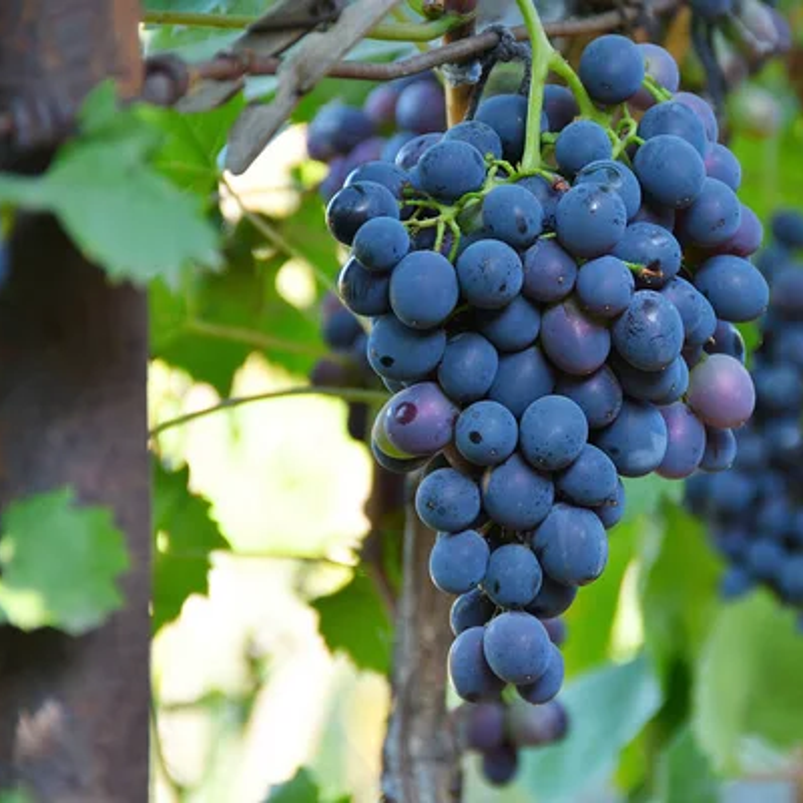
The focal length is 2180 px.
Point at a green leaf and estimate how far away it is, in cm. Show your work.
Location: (759, 681)
Edge pixels: (717, 767), (793, 613)
Span in pixels = √((793 - 717)² + (767 - 613)²) = 172 px
Physical span ≈ 7.8 cm
Distance = focal length × physical span / span in pixels = 2180 × 7.8 / 172 = 98.9 cm
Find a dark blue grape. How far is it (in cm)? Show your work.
Location: (516, 494)
Edge pixels: (492, 468), (543, 518)
Span in pixels = √((543 - 492)² + (518 - 468)²) = 71 px
Physical span ≈ 1.7 cm
Distance = focal length × physical span / span in pixels = 2180 × 1.7 / 71 = 52.2 cm
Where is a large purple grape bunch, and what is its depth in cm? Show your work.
Location: (551, 332)
Edge pixels: (484, 699), (605, 37)
Span in pixels = √((605 - 484)² + (699 - 37)²) = 673 px
Physical span ≈ 16.6 cm
Distance = focal length × physical span / span in pixels = 2180 × 16.6 / 673 = 53.8 cm
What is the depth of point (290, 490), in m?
1.30
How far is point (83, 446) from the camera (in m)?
0.52
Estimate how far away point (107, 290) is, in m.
0.52
